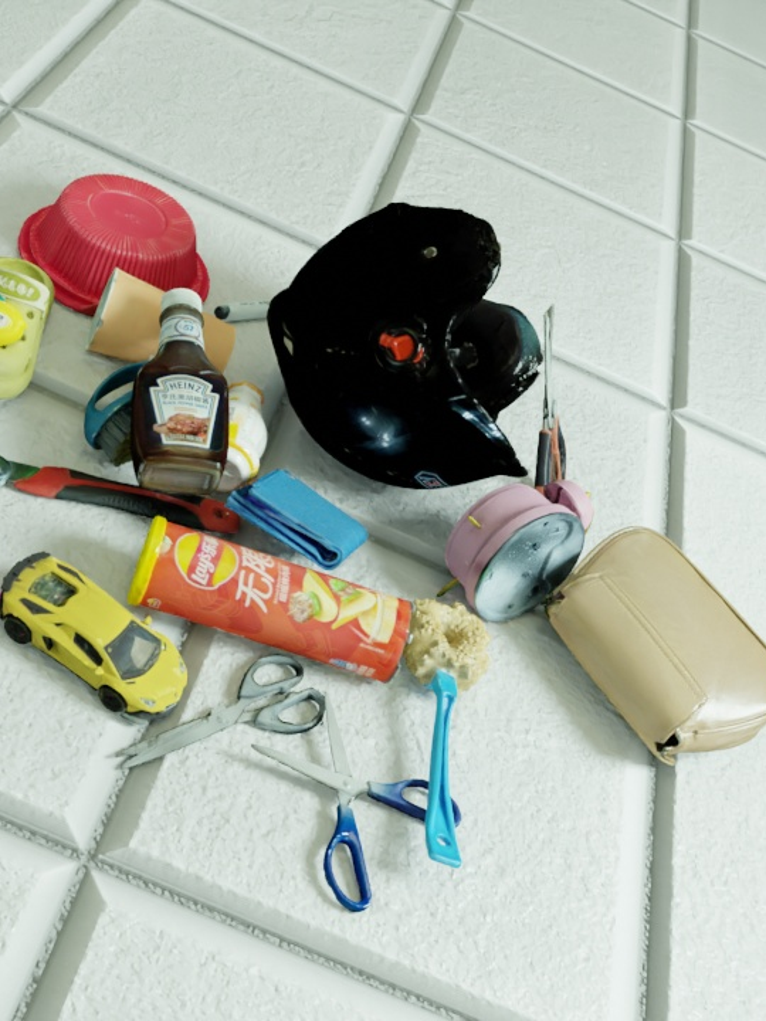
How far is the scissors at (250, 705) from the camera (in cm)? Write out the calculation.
Edge pixels: (118, 752), (325, 710)
Real size across the view: about 15.5 cm
Size in pixels = sqrt((325 - 118)^2 + (752 - 710)^2) = 211 px
Focal length: about 1300 px
Distance = focal length * real size / size in pixels = 1300 * 15.5 / 211 = 95.5 cm
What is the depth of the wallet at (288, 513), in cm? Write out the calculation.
Edge pixels: (238, 487), (348, 558)
Real size across the view: about 10.7 cm
Size in pixels = sqrt((348 - 238)^2 + (558 - 487)^2) = 131 px
Distance = focal length * real size / size in pixels = 1300 * 10.7 / 131 = 106.2 cm
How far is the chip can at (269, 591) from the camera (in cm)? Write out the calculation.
Edge pixels: (138, 558), (404, 647)
Real size across the view: about 21.7 cm
Size in pixels = sqrt((404 - 138)^2 + (647 - 558)^2) = 280 px
Distance = focal length * real size / size in pixels = 1300 * 21.7 / 280 = 100.8 cm
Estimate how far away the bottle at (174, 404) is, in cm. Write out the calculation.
Edge pixels: (181, 287), (180, 495)
Real size across the view: about 17.2 cm
Size in pixels = sqrt((181 - 180)^2 + (495 - 287)^2) = 208 px
Distance = focal length * real size / size in pixels = 1300 * 17.2 / 208 = 107.5 cm
